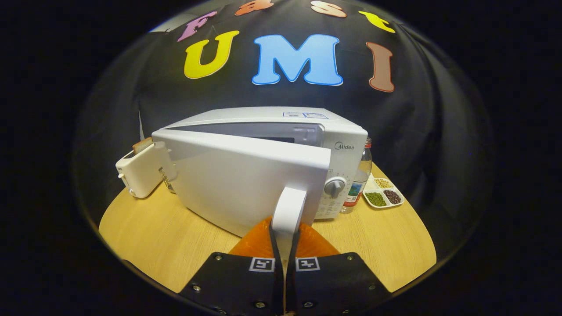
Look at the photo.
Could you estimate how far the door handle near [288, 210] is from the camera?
It's 0.107 m away.
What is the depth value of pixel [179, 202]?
0.329 m.
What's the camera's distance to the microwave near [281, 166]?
The camera is 0.112 m from the microwave near [281, 166].
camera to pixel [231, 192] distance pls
It's 0.153 m away.
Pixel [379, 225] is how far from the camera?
Pixel [379, 225] sits about 0.264 m away.
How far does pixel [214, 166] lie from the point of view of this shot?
Roughly 0.140 m.
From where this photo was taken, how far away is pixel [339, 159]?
Roughly 0.196 m.
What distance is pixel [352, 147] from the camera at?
Maybe 0.184 m.
